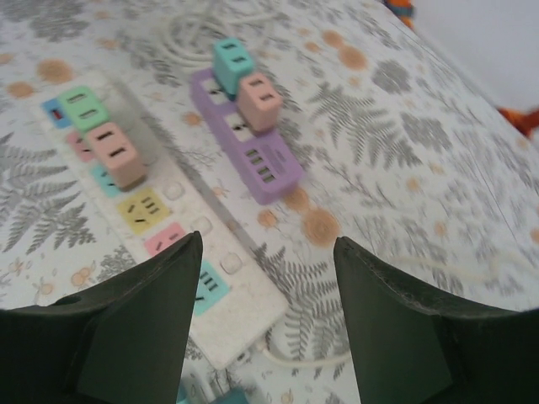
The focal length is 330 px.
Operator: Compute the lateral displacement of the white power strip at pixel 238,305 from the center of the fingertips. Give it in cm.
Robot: 2.5 cm to the left
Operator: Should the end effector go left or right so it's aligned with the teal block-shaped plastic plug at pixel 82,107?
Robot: left
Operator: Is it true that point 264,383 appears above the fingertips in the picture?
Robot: no
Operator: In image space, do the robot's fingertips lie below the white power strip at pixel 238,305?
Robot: no
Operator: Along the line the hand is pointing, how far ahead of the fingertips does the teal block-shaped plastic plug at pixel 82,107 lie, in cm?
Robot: 14.3 cm
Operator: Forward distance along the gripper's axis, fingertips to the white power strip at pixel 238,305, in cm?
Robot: 2.7 cm
